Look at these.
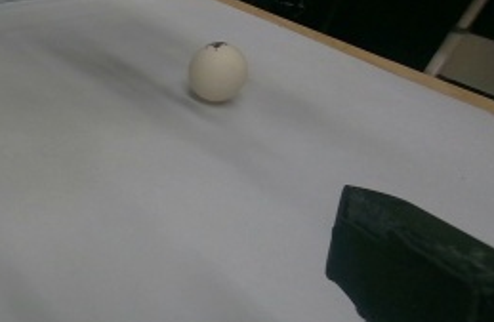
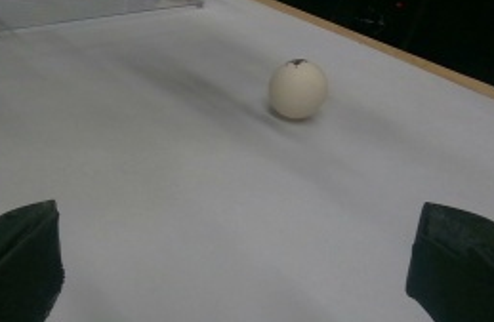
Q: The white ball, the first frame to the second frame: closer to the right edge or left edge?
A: Right edge
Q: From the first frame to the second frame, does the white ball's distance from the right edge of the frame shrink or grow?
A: Shrink
